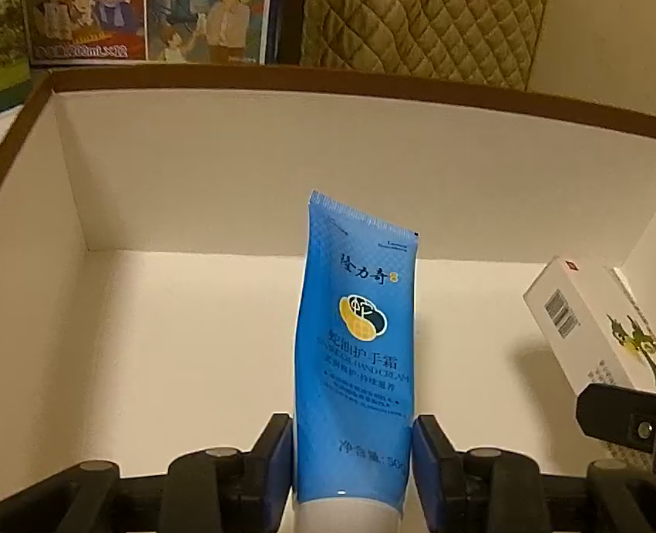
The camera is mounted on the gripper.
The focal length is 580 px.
Work out how far the spot at (612,267) is from the camera's viewpoint. Round it.
Answer: about 35 cm
What's the camera's distance to the spot at (609,164)? Round it.
Answer: about 28 cm
Of the spot at (66,306) and the spot at (361,348), which one is farther from the camera?
Answer: the spot at (66,306)
Let me know the depth of the spot at (640,227). Round it.
Answer: about 32 cm
Give me the range from the camera to the spot at (354,152). Round it.
Answer: about 27 cm
